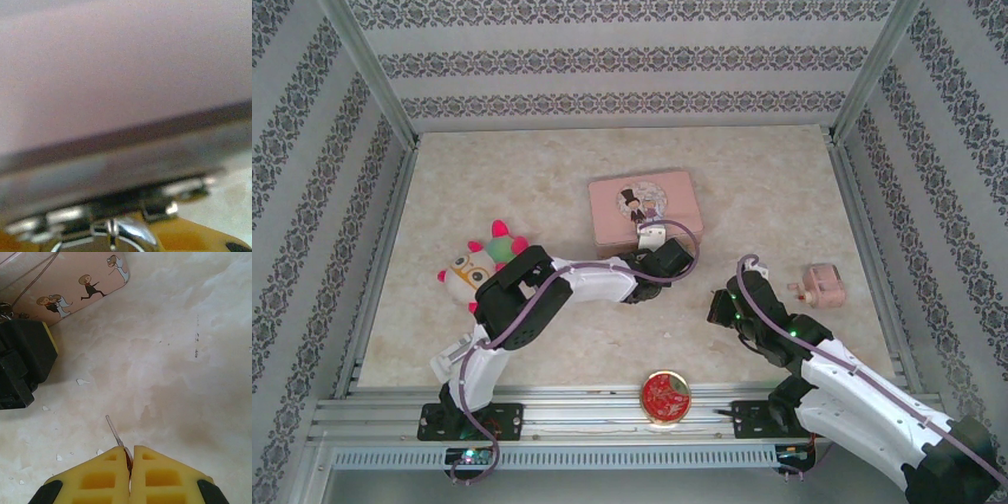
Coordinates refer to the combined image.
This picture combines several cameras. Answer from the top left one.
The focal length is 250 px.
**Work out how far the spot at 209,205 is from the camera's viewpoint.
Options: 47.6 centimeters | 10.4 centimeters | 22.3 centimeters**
10.4 centimeters

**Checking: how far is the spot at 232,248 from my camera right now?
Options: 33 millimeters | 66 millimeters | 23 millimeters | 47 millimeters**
66 millimeters

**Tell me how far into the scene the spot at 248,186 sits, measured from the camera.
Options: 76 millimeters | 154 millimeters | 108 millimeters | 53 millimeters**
108 millimeters

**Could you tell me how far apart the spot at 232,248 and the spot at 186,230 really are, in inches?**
0.5 inches.

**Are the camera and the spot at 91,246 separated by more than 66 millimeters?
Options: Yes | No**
Yes

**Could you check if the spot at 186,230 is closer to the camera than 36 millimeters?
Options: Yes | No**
No

